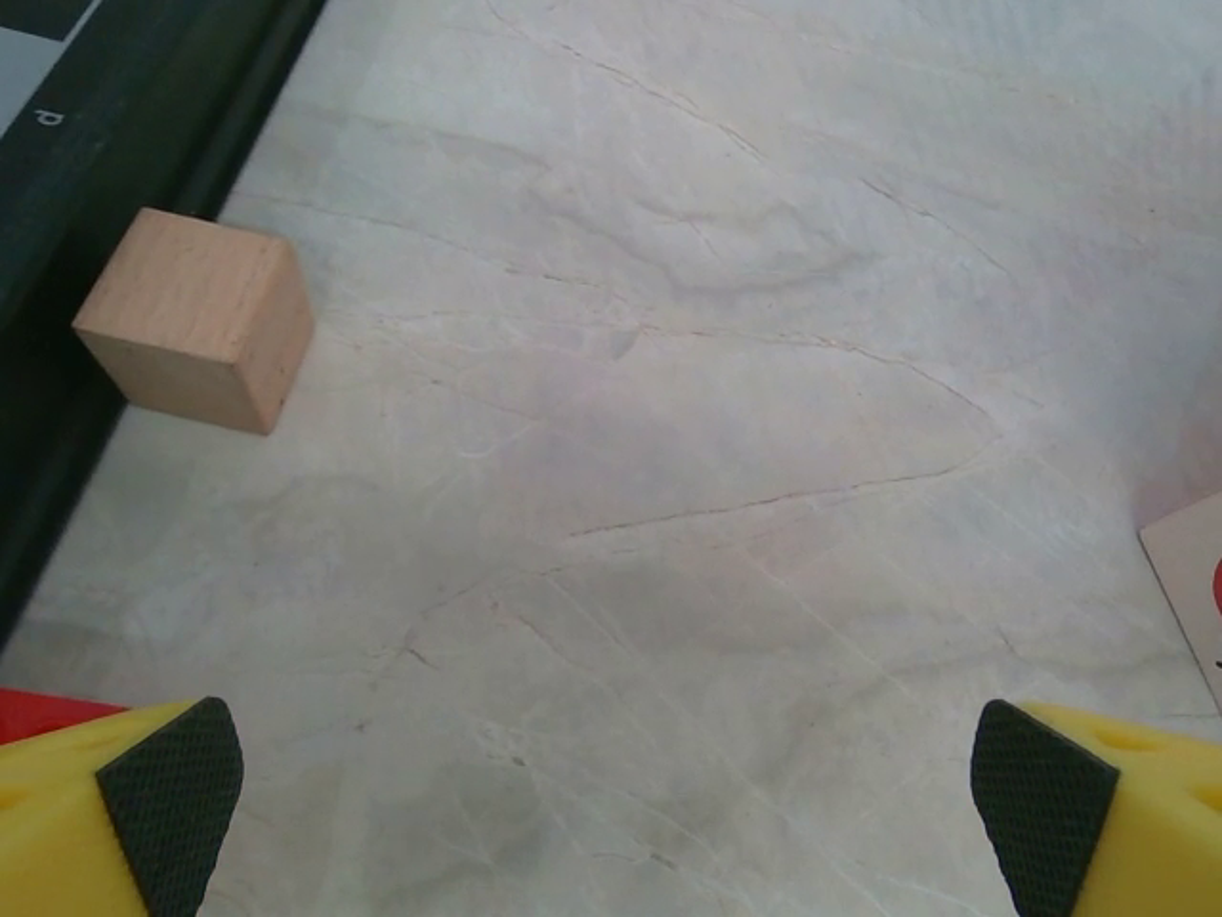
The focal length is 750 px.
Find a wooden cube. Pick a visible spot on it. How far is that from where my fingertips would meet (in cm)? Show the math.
Where the fingertips would meet: at (606, 744), depth ≈ 9.3 cm
Wooden cube: at (197, 319), depth ≈ 13.7 cm
Ahead = object depth - fingertip depth = 13.7 - 9.3 = 4.4 cm
Right of the fingertips ≈ -7.5 cm
Down from the fingertips ≈ -6.1 cm
Total distance = sqrt(ahead^2 + right^2 + down^2) = sqrt(4.4^2 + (-7.5)^2 + (-6.1)^2) = 10.6 cm
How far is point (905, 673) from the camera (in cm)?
16.3
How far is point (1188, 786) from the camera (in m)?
0.070
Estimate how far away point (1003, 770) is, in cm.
8.8
